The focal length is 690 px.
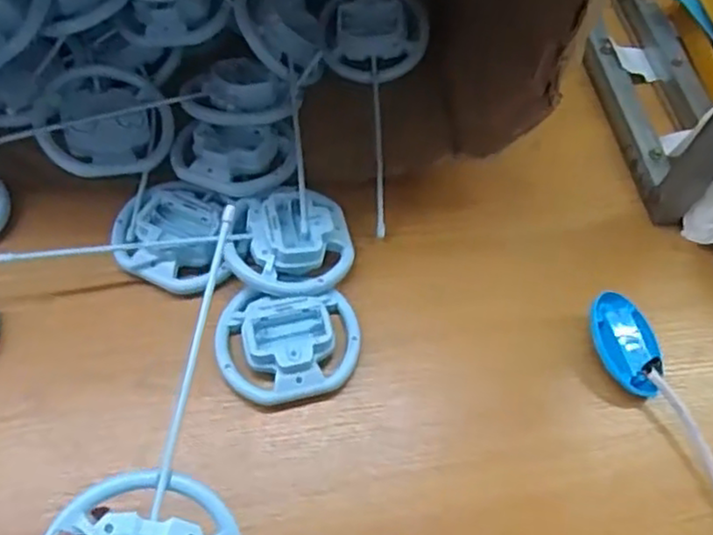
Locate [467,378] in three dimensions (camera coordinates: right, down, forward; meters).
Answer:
(0.084, 0.084, 0.523)

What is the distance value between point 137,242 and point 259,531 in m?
0.236

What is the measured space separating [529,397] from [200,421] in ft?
0.787

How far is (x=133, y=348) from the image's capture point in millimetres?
526

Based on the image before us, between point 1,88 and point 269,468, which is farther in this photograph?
point 1,88

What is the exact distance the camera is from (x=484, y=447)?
498 millimetres

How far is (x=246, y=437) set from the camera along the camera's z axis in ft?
1.619

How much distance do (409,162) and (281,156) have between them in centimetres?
10.8

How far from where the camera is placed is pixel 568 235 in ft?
1.924

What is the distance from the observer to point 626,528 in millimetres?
470

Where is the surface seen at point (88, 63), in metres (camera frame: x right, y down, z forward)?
(-0.232, -0.178, 0.603)

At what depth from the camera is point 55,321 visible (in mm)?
537

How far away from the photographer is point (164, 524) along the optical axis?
0.371 metres

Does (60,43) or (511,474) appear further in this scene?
(60,43)

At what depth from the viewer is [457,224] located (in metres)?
0.589

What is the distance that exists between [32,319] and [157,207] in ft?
0.405

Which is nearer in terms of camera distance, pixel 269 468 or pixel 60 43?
pixel 269 468

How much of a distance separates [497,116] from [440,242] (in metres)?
0.119

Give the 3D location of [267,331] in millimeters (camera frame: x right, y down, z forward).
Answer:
(-64, 46, 506)

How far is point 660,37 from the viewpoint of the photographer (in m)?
0.682

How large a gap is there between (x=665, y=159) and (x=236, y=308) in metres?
0.391
